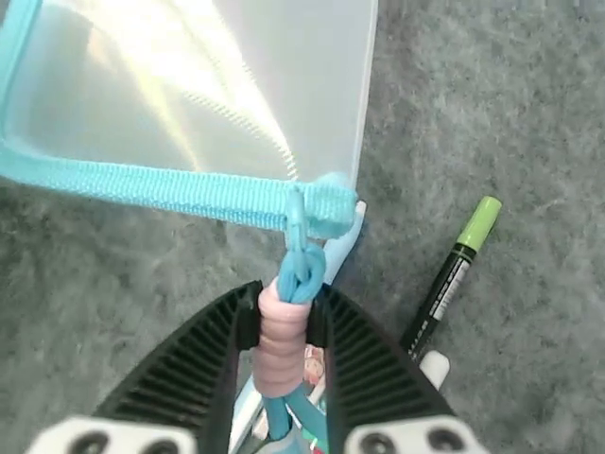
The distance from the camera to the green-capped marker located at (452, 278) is nineteen centimetres.
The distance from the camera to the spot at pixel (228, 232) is nineteen centimetres.
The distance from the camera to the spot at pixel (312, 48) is eighteen centimetres.
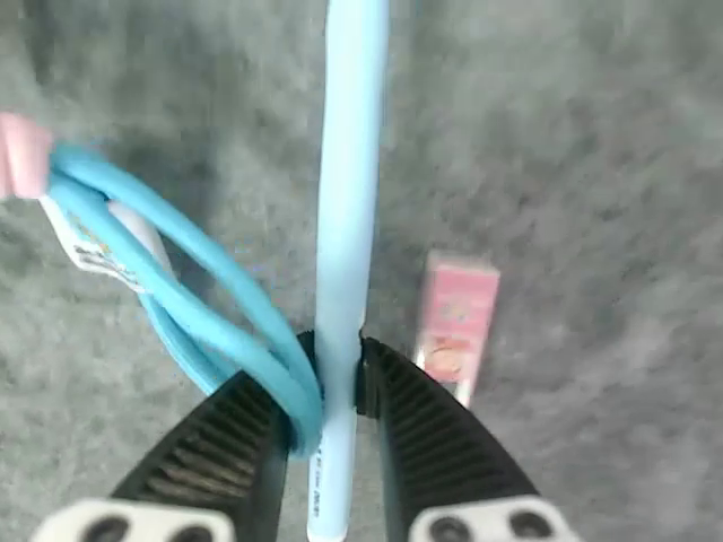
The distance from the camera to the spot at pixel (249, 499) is eight centimetres.
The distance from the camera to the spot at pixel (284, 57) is twelve centimetres.
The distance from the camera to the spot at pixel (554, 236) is fourteen centimetres.
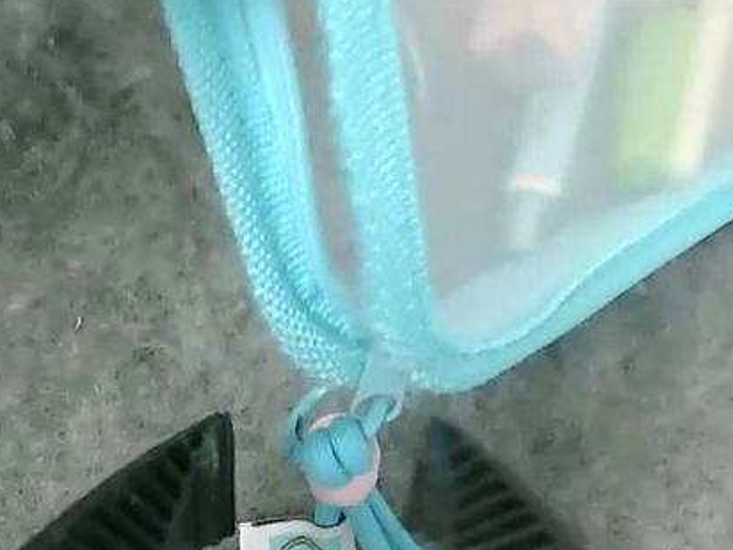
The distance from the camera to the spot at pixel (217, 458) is twelve centimetres.
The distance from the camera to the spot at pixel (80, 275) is eighteen centimetres.
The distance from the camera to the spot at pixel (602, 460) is twenty-two centimetres.
